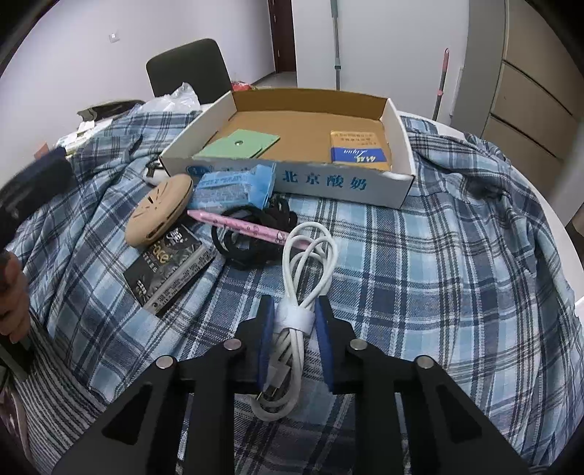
Depth of the surface at <287, 269> from the viewer, in centimetres? A rough figure will do.
13 cm
Depth of the surface at <372, 99> from the viewer, in centimetres? A rough figure will do.
25 cm
Depth of the surface at <400, 364> from the viewer, in centimetres? A rough figure will do.
7 cm
Depth of the surface at <125, 373> from the viewer, in centimetres? A rough figure will do.
11 cm
Depth of the surface at <119, 312> from the viewer, in centimetres? A rough figure will do.
14 cm
